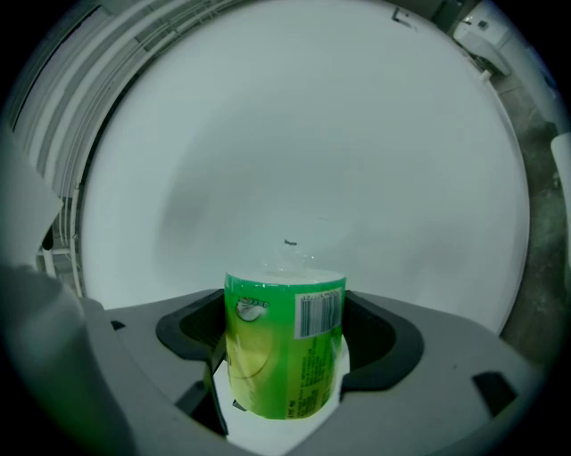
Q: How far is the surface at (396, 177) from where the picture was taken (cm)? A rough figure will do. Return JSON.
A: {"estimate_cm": 14}
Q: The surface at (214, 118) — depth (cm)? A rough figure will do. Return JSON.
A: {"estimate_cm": 18}
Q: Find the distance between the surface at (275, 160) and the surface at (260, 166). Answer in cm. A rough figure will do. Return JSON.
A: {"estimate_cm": 2}
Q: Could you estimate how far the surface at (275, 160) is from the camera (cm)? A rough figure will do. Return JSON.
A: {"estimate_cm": 17}
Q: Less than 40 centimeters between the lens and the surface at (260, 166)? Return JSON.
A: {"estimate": true}
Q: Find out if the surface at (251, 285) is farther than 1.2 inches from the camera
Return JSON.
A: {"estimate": true}
